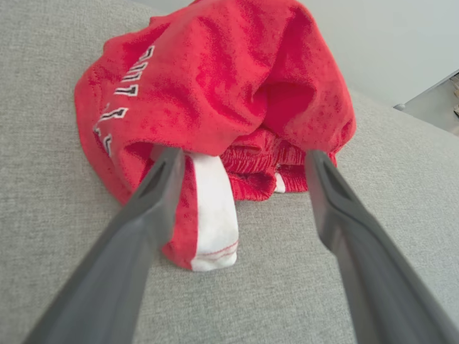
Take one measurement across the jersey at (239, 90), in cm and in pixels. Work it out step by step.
Actual span ~ 12.7 cm
Opposite edges: (117, 198), (316, 24)
Span in the image = sqrt((316 - 117)**2 + (198 - 24)**2) = 264 px
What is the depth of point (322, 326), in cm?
17.6
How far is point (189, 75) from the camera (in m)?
0.125
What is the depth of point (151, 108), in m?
0.123
